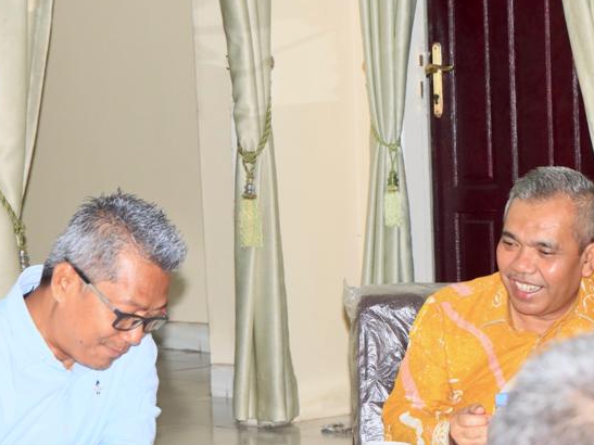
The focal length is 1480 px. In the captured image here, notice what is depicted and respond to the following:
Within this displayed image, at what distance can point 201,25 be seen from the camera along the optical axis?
7.13 metres

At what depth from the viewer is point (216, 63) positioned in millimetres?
7160

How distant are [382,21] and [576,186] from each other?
127 inches

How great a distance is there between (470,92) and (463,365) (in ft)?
11.5

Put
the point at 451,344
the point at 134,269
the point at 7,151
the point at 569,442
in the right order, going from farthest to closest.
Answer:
the point at 7,151 → the point at 451,344 → the point at 134,269 → the point at 569,442

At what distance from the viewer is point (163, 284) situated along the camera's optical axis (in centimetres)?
296

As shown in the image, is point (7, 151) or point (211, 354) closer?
point (7, 151)

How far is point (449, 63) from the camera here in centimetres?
705

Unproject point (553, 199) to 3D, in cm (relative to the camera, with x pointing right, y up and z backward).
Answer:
(62, 6, -357)

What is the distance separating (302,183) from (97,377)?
373 centimetres

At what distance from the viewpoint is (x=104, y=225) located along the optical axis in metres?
2.95

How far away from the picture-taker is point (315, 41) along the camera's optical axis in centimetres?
681

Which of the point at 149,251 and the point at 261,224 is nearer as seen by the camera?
the point at 149,251

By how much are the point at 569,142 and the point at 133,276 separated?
4.03m

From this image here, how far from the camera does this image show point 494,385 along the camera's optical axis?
359cm

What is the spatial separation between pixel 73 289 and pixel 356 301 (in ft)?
3.35

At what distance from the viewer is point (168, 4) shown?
8.75 meters

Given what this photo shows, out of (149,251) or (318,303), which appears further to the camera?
(318,303)

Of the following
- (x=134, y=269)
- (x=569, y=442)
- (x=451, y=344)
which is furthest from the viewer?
(x=451, y=344)

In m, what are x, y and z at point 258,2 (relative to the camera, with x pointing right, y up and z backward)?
(-0.17, 0.95, -6.45)

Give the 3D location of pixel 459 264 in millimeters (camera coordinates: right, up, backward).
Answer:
(783, -201, -7102)

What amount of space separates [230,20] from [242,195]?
0.76 meters

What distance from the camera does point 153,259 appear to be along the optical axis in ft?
9.66
